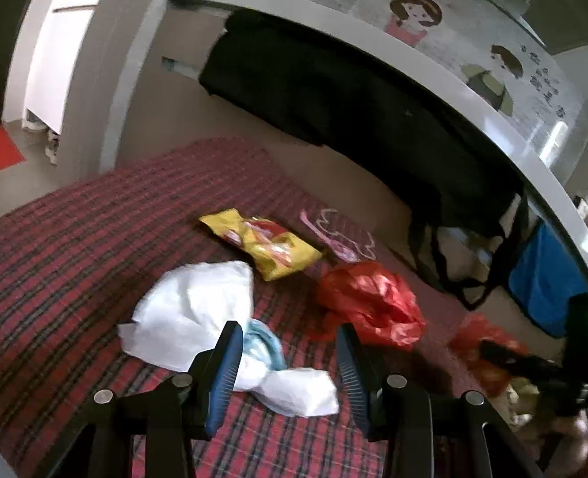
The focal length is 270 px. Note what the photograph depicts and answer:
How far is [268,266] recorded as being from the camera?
0.244m

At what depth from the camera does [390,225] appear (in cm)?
48.9

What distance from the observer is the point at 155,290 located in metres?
0.132

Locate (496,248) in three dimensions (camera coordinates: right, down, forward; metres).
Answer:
(0.408, 0.012, 0.438)

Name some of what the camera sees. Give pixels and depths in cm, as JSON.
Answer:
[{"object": "red plaid cloth", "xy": [66, 241], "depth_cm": 16.7}]

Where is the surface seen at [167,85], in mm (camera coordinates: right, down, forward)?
(-285, -359, 505)

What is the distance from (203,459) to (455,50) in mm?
1238

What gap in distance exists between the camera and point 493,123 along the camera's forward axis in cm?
34.1

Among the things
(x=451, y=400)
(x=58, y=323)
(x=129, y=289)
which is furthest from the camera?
(x=129, y=289)

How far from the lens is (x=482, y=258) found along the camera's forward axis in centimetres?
45.7

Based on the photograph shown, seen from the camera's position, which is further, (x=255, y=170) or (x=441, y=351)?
(x=255, y=170)

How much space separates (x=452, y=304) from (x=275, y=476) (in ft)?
1.500

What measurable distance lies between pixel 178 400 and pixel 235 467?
0.099 meters

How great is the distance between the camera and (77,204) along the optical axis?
0.201 meters

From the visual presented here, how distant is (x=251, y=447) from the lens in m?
0.127

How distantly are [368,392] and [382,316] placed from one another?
139 millimetres

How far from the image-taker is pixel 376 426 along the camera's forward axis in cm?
5.9

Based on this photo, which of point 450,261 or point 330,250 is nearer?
point 330,250
